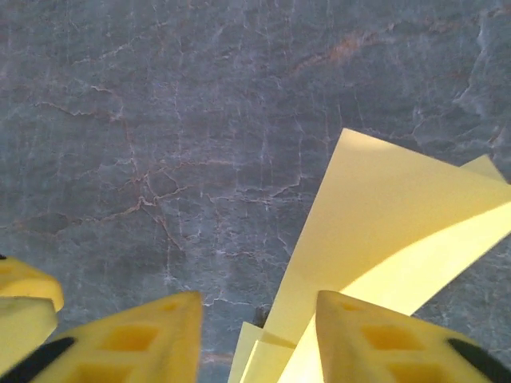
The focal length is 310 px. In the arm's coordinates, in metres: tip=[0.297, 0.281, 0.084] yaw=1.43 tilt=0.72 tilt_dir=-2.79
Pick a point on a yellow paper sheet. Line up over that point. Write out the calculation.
Yellow paper sheet: pixel (352, 217)
Spot straight below the gripper: (307, 283)
Error right in the picture ≈ 0.022 m
Error up in the picture ≈ 0.029 m
Picture right, in the arm's axes = (cos(yaw), sin(yaw)) = (cos(1.43), sin(1.43)) = (0.140, 0.990)
Picture up, in the arm's axes = (-sin(yaw), cos(yaw)) = (-0.990, 0.140)
Move = error right * picture right + error up * picture up = 0.022 * (0.140, 0.990) + 0.029 * (-0.990, 0.140) = (-0.026, 0.026) m
New position = tip + move = (0.297, 0.281) + (-0.026, 0.026) = (0.271, 0.307) m
Distance to move = sqrt((-0.026)^2 + 0.026^2) = 0.037 m
Lined up before moving (within 0.02 m)? 0.037 >= 0.02, so no
